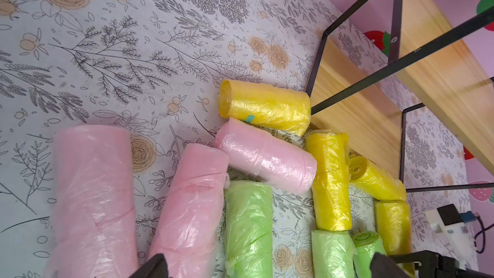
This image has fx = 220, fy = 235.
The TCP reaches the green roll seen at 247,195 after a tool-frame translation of 3 centimetres to the left, 8 centimetres down and 13 centimetres forward.
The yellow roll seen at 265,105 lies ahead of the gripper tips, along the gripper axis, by 21 centimetres.
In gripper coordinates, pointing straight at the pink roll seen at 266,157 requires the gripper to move down.
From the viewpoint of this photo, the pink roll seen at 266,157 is 27 centimetres away.
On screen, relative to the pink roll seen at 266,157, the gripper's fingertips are lower.
